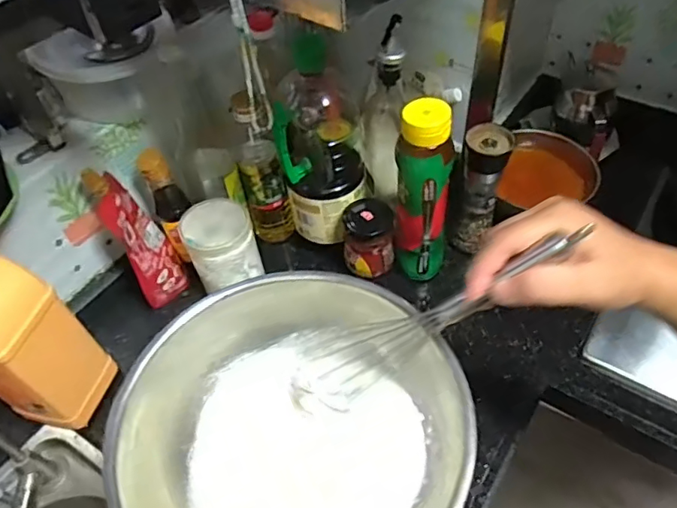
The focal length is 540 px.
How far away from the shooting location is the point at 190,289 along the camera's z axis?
2.495ft

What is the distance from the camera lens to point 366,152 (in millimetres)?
706

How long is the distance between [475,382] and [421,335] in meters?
0.211

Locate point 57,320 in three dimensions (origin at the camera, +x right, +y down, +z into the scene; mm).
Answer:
(-281, 68, 560)

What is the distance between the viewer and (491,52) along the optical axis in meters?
0.615

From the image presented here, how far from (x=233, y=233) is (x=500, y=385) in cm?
39.1

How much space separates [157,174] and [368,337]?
33.5cm

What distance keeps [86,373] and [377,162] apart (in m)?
0.423

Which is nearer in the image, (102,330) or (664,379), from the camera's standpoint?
(664,379)

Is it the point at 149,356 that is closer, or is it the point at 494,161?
the point at 149,356

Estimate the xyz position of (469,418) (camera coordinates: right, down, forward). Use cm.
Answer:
(10.1, 12.6, 39.7)

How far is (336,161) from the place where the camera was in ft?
2.226

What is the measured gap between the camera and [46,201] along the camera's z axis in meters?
0.615

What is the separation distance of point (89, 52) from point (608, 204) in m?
0.761

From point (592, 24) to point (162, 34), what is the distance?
65.2 cm

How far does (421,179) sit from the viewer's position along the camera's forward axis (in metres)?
0.601

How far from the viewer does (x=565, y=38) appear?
0.892 metres

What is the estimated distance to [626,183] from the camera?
82.2 cm

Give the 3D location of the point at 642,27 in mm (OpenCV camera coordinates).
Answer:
(471, -349, 814)

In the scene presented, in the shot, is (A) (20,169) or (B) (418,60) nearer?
(A) (20,169)

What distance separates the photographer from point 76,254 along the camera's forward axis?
26.66 inches

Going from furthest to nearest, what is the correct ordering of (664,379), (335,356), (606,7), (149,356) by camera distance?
(606,7) > (664,379) > (335,356) > (149,356)

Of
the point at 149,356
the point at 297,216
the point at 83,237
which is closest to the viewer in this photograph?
the point at 149,356
